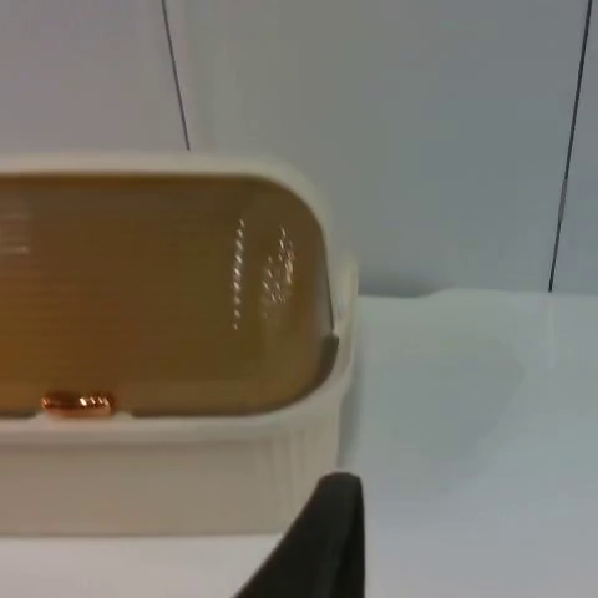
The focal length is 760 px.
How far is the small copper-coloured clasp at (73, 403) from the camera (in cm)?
49.2
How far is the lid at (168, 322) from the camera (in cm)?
51.5
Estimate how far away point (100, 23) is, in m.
0.730
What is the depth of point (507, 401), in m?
0.703
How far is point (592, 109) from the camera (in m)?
0.730
